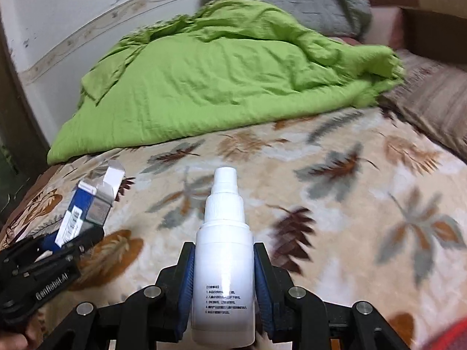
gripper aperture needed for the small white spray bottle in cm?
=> 2.9
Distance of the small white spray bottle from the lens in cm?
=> 10.2
